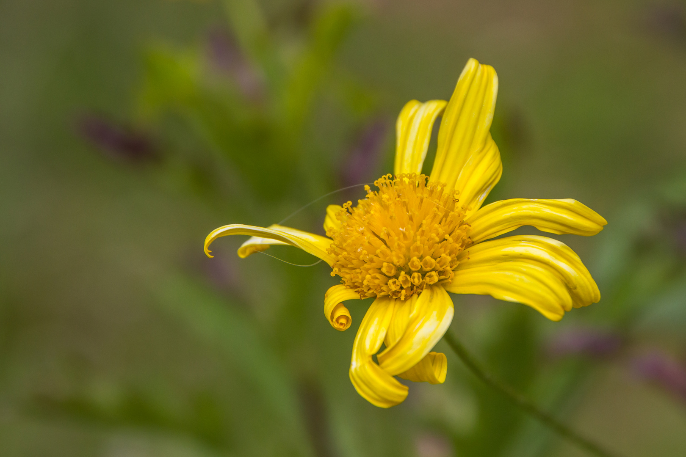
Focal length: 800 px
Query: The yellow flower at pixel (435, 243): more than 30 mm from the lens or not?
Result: yes
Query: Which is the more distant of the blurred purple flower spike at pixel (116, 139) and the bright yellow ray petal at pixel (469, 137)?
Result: It's the blurred purple flower spike.
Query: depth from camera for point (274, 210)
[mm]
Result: About 127 mm from the camera.
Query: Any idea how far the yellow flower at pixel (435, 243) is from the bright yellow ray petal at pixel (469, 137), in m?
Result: That's roughly 0.013 m.
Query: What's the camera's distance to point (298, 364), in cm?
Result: Roughly 12.8 cm from the viewpoint.
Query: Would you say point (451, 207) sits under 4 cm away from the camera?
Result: no
